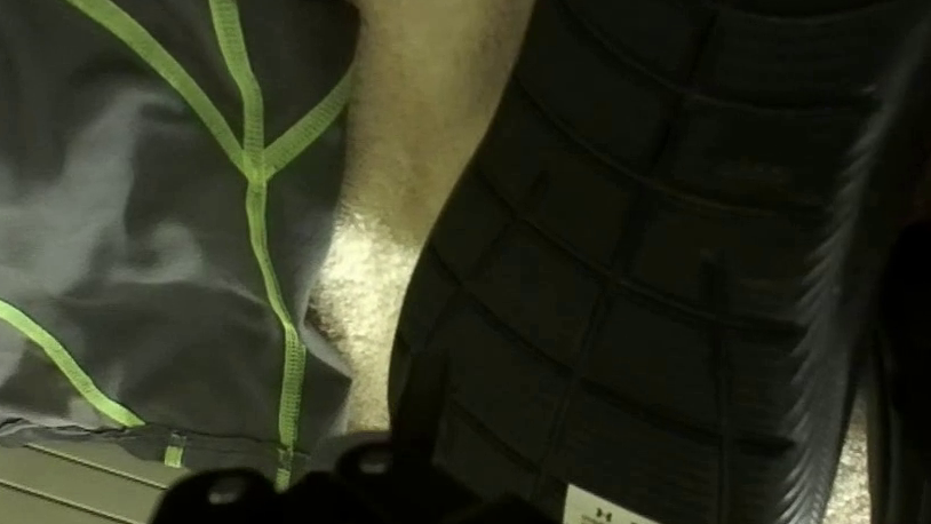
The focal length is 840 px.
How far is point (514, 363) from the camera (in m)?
0.190
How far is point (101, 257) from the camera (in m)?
0.263
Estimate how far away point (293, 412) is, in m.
0.290
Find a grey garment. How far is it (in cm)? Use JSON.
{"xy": [40, 191], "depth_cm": 22.9}
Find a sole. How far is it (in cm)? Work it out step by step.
Position in the image: (654, 260)
Opposite edges: (505, 93), (894, 236)
Size in the image = √((894 − 505)² + (236 − 93)²) = 414 px
Real size ≈ 8.4 cm
Depth = focal length × real size ÷ size in the image = 840 × 8.4 ÷ 414 = 17.0 cm
